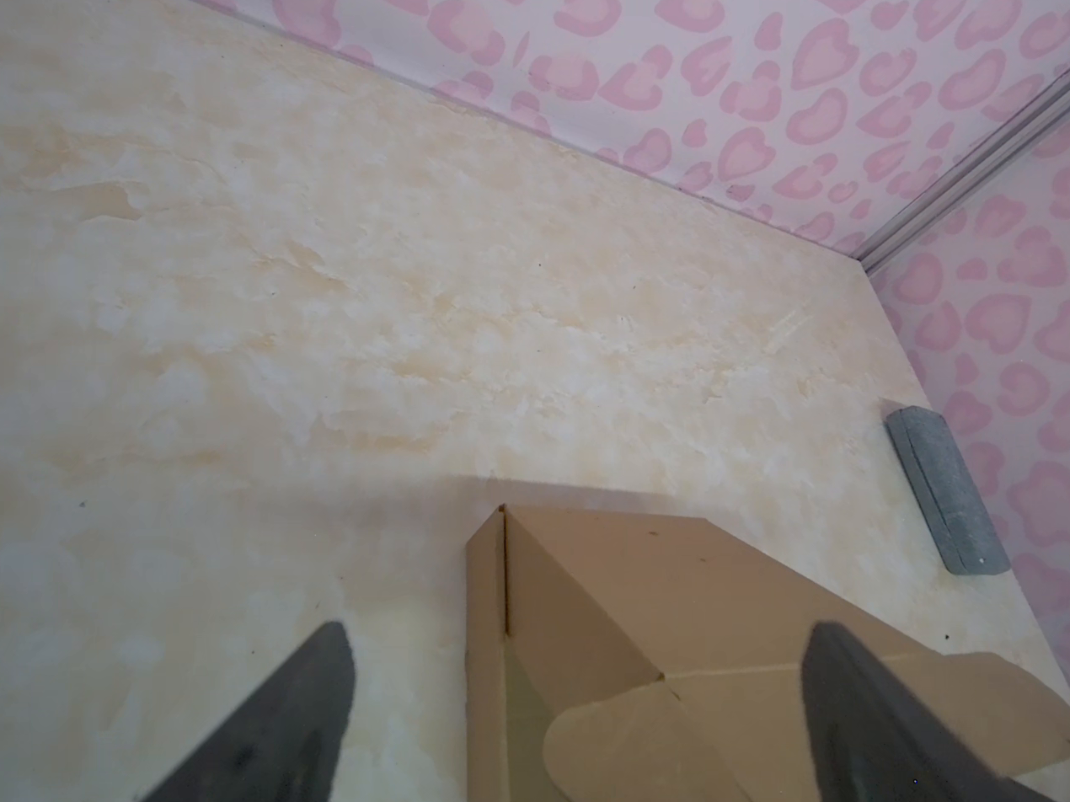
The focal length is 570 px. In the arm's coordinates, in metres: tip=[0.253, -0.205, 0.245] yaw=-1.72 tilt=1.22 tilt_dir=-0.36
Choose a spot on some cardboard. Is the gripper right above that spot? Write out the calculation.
Cardboard: pixel (639, 625)
Where the gripper would land: (310, 775)
Gap right in the picture ≈ 0.078 m
Gap up in the picture ≈ 0.034 m
Picture right, in the arm's axes = (cos(yaw), sin(yaw)) = (cos(-1.72), sin(-1.72)) = (-0.149, -0.989)
Picture up, in the arm's axes = (-sin(yaw), cos(yaw)) = (0.989, -0.149)
Move = gap right * picture right + gap up * picture up = 0.078 * (-0.149, -0.989) + 0.034 * (0.989, -0.149) = (0.022, -0.082) m
Target = tip + move = (0.253, -0.205) + (0.022, -0.082) = (0.275, -0.287) m
Distance to move = sqrt(0.022^2 + (-0.082)^2) = 0.085 m
Lined up (within 0.02 m)? 0.085 >= 0.02, so no
